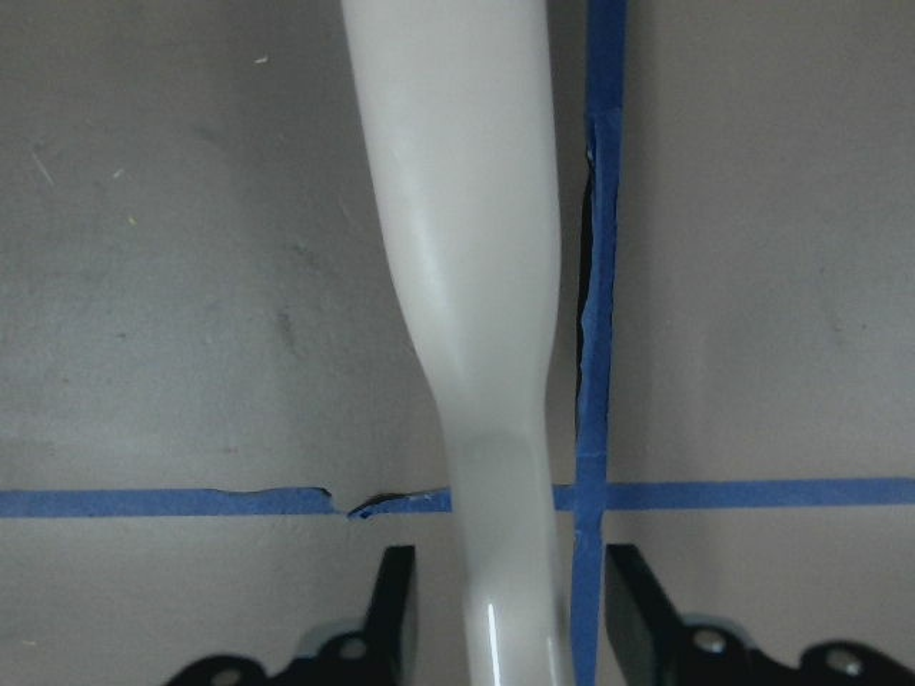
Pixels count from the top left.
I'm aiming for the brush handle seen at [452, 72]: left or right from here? It's left for the brush handle seen at [452, 72].
